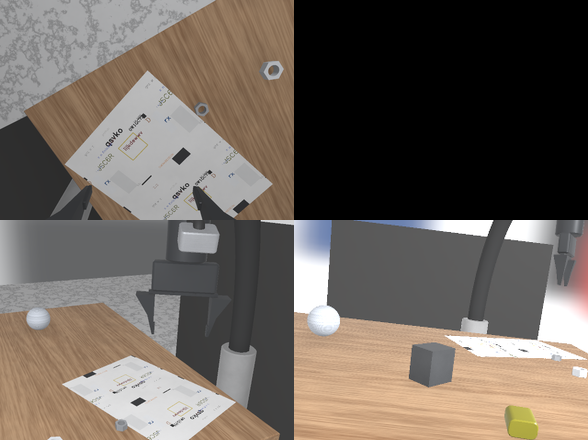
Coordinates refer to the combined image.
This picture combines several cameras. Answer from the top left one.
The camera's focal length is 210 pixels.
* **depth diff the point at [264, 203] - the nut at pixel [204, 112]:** 5.0 centimeters
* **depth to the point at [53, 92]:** 118.2 centimeters
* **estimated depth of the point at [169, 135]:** 34.4 centimeters
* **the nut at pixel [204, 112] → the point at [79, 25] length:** 99.6 centimeters
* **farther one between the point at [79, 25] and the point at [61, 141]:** the point at [79, 25]
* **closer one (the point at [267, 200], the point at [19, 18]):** the point at [267, 200]
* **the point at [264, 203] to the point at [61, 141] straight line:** 37.5 centimeters
